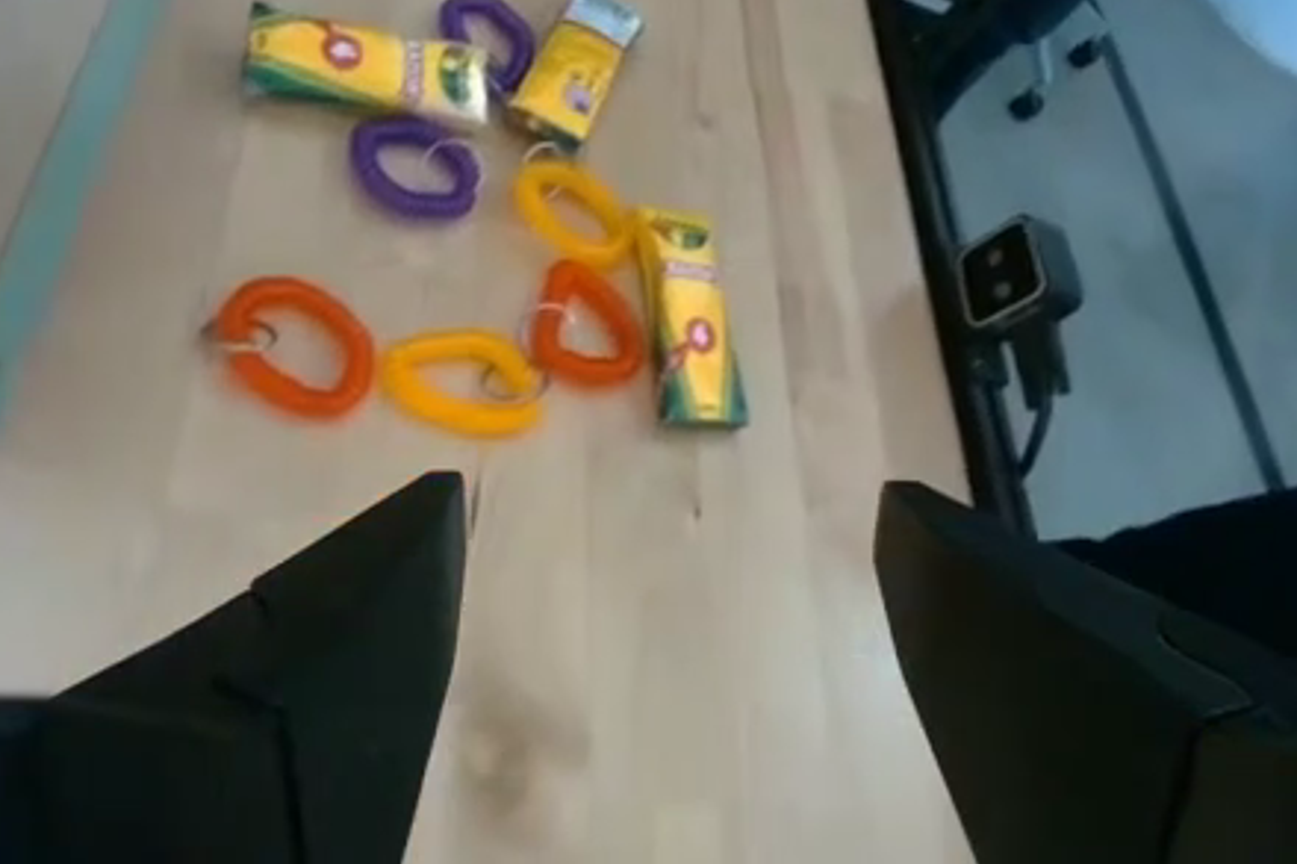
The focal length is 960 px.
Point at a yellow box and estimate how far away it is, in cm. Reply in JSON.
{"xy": [561, 92], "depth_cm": 41.5}
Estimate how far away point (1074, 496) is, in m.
1.610
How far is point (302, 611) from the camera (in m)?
0.072
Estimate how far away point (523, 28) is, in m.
0.439
